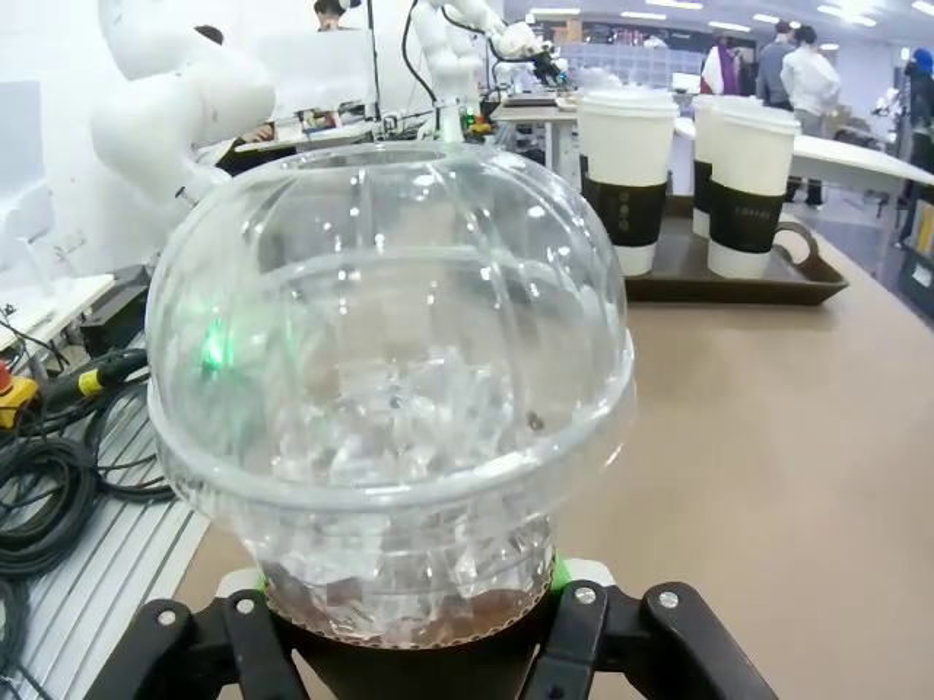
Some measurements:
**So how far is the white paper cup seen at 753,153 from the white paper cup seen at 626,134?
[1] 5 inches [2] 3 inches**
[1]

